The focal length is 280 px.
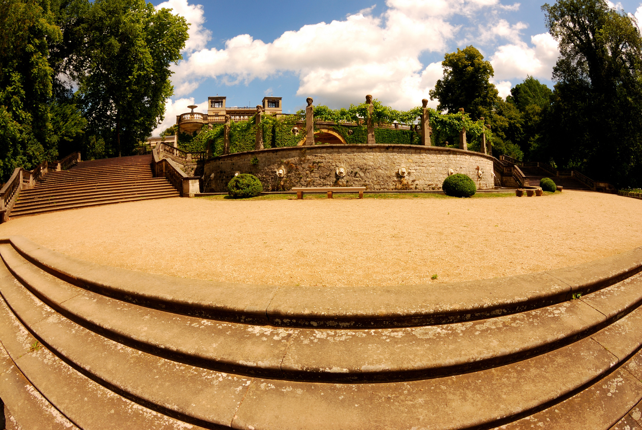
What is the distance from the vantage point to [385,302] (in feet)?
8.11

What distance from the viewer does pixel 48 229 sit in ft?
25.7

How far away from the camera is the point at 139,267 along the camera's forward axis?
162 inches

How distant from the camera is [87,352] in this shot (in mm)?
2506

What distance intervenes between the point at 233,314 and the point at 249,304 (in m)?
0.18

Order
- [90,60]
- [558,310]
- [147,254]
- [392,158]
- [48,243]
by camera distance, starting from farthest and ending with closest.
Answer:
1. [90,60]
2. [392,158]
3. [48,243]
4. [147,254]
5. [558,310]

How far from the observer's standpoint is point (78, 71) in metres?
23.3

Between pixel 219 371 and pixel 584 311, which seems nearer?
pixel 219 371

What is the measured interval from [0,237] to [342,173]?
13.0 m

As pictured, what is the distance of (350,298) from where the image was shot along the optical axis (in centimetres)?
256

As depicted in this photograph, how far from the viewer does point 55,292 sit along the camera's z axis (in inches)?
139

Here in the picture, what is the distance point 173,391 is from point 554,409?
2617 mm

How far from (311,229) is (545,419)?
515cm

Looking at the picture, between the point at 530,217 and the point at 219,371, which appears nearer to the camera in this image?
the point at 219,371

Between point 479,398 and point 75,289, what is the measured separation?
14.8 ft

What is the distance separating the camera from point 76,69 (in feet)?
76.6

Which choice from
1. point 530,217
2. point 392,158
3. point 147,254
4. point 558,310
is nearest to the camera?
point 558,310

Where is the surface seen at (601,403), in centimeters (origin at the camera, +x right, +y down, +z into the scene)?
(195, 131, 193)

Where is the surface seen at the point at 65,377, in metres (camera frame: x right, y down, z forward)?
(-2.18, 1.38, 2.37)

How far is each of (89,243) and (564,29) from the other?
3629 centimetres

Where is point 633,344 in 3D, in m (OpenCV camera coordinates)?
(2.75, 1.14, 2.45)

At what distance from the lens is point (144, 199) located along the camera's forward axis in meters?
15.0

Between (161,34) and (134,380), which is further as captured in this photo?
(161,34)
